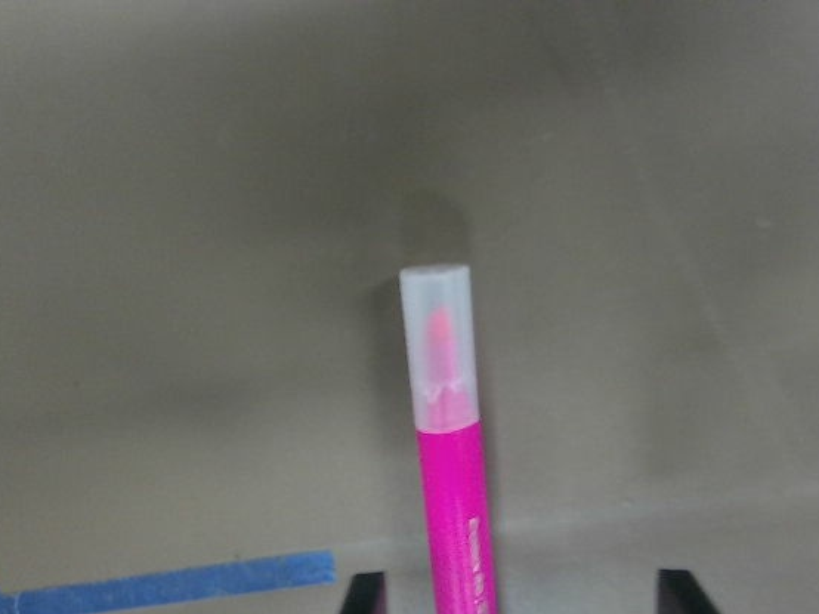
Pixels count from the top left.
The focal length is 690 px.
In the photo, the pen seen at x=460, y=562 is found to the left of the gripper.
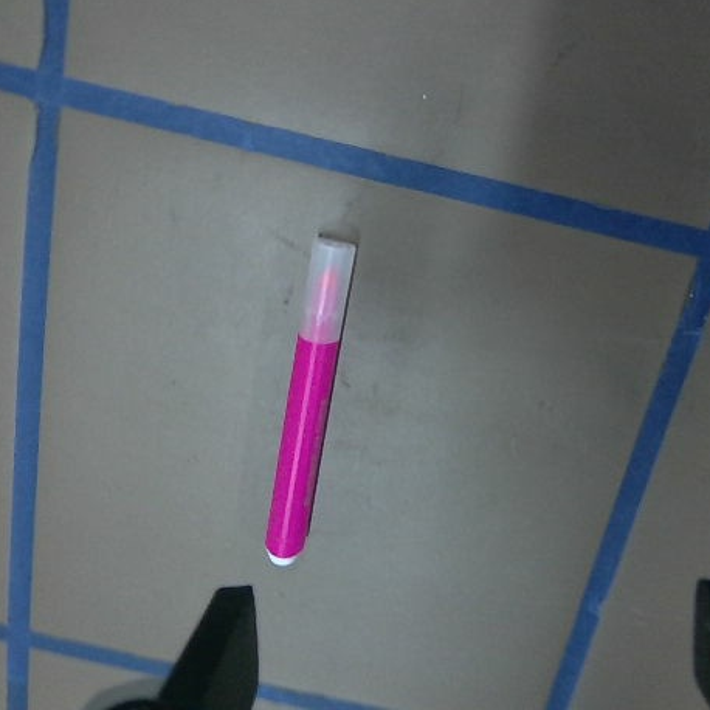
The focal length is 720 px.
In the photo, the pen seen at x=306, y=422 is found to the left of the gripper.
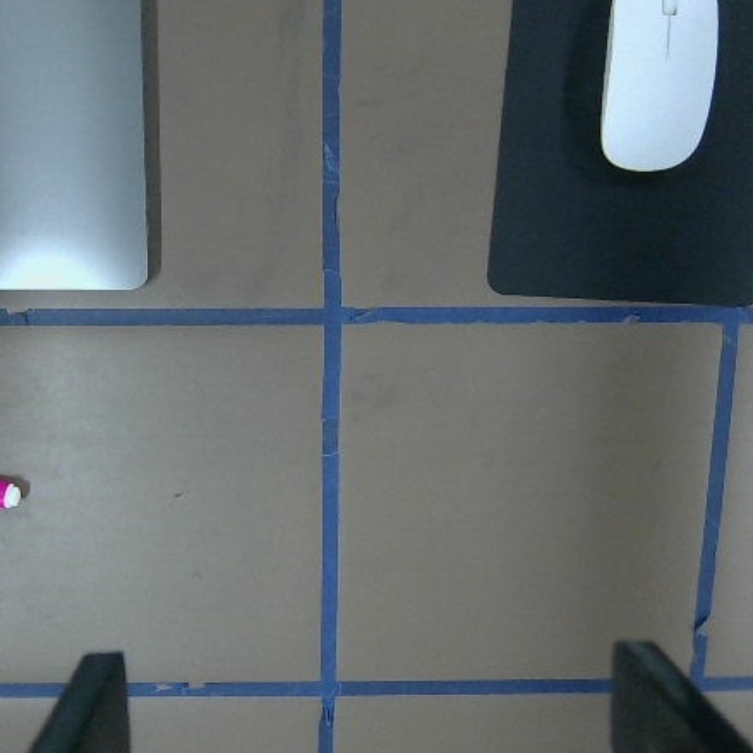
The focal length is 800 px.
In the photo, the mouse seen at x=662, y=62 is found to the right of the gripper.
